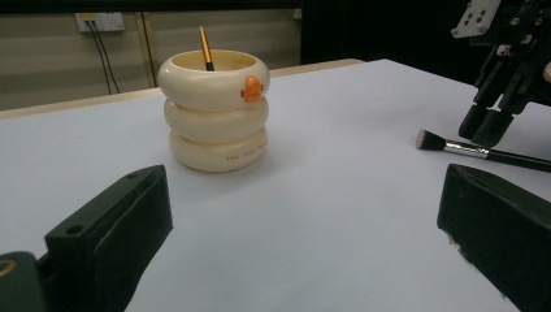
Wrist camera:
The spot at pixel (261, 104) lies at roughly ten inches from the camera.
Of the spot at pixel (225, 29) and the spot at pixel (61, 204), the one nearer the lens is the spot at pixel (61, 204).
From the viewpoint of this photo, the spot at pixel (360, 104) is eighteen inches away.
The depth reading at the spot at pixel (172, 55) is fifty-eight inches.
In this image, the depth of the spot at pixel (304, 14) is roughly fifty-four inches.
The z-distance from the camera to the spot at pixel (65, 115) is fifteen inches.
